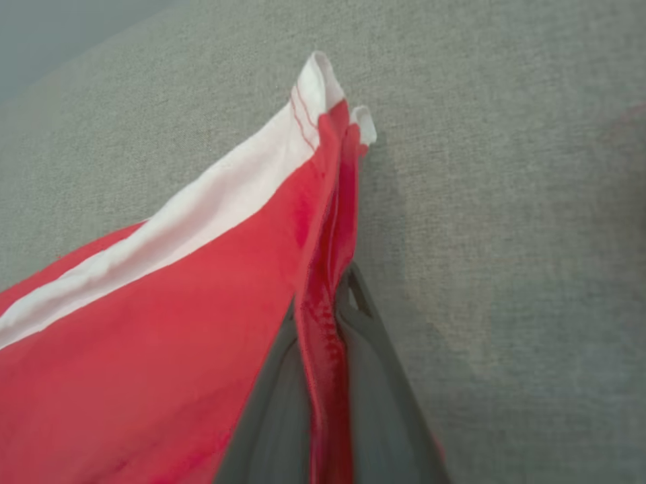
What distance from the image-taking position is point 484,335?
0.111 meters

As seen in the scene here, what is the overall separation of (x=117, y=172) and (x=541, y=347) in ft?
0.744

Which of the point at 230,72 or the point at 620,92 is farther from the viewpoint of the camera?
the point at 230,72

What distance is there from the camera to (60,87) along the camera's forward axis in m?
0.264

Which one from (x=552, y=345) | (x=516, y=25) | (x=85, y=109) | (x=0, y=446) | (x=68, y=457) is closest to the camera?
(x=552, y=345)

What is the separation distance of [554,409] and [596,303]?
3.5 cm

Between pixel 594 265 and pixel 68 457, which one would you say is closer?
pixel 594 265

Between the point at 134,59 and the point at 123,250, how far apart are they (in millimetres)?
155

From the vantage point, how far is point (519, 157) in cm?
11.9

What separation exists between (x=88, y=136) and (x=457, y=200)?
0.778ft

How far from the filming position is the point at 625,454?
92 millimetres

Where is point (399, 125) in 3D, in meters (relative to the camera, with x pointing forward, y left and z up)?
(0.138, -0.032, 0.048)

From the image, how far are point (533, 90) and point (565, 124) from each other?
0.018 metres

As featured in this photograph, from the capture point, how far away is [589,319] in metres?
0.102

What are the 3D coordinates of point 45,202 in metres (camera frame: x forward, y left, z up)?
(0.220, 0.189, 0.027)

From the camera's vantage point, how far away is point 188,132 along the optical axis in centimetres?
18.4

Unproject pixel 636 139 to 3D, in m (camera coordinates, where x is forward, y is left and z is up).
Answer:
(0.107, -0.104, 0.034)

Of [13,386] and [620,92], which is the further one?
[13,386]

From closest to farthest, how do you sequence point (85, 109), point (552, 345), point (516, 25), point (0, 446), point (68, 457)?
1. point (552, 345)
2. point (516, 25)
3. point (68, 457)
4. point (0, 446)
5. point (85, 109)

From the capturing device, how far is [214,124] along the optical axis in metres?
0.177

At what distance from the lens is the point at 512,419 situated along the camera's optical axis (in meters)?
0.104

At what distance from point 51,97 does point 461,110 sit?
31.9 centimetres

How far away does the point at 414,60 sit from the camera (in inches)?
5.65
